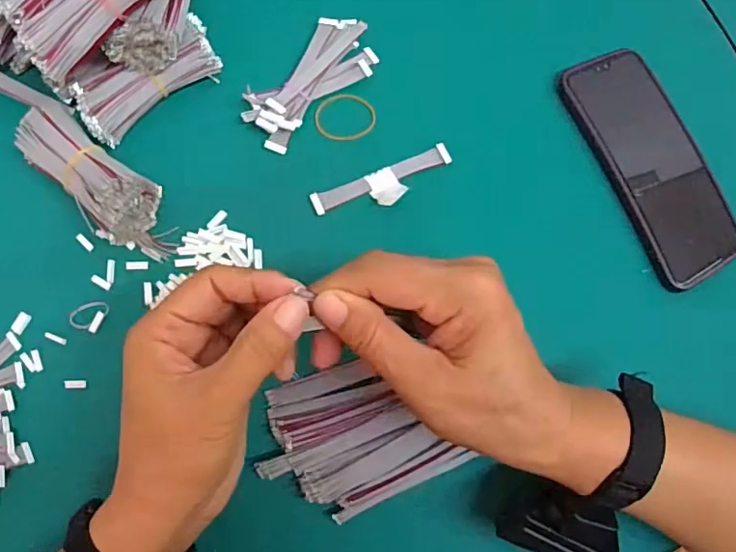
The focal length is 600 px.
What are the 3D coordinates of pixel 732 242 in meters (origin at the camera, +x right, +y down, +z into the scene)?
(0.253, -0.020, 0.350)

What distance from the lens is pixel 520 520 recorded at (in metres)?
0.27

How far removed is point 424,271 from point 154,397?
0.12 metres

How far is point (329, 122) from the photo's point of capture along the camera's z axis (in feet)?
1.19

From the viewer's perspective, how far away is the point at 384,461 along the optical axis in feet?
1.00

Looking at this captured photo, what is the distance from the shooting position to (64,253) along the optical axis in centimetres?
33.8

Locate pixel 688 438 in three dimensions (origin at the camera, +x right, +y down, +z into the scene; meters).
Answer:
(0.175, 0.085, 0.275)

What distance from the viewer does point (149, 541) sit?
221 mm

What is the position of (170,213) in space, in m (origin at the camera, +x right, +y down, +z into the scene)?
(-0.120, -0.038, 0.346)

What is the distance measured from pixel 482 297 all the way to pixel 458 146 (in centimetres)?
16.0

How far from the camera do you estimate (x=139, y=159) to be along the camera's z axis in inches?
14.01

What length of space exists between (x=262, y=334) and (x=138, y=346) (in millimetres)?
55

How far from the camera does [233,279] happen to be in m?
0.25

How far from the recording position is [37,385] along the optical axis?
0.32m

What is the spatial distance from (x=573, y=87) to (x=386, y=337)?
0.24m

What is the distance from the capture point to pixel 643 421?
0.26 metres
